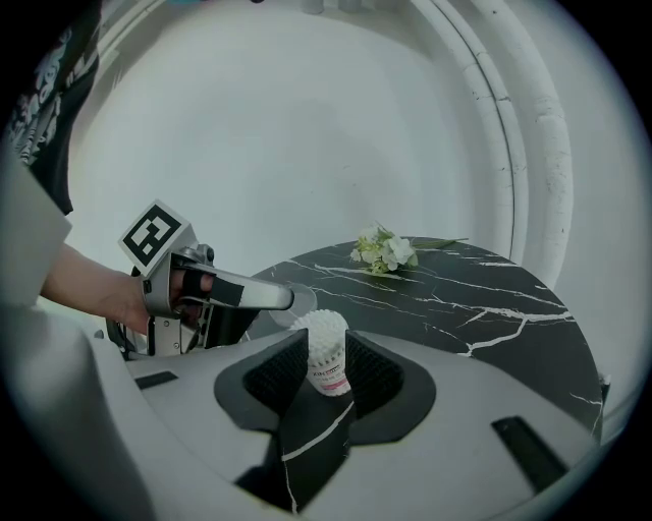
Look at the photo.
Which lies at the greater depth: the surface at [375, 366] or the surface at [232, 288]?
surface at [232, 288]
Which of these two is further from the camera: the surface at [210, 255], the surface at [300, 161]?
surface at [300, 161]
Distance between the surface at [375, 366] and the surface at [210, 255] please
(in centimeters) Digits only.
21.6
For this image, determine the depth of the surface at [237, 175]. (in centimeters) Digits only.
52.4
quick q: the surface at [221, 178] farther from cam than the surface at [431, 239]?
yes
If you stretched a string from the surface at [300, 161] straight to the surface at [232, 288], how long would it be (centimeters)? Digits only.
55.5
Next, the distance between the surface at [431, 239] and the surface at [221, 178]. (in centimeters) Digits only.
79.2
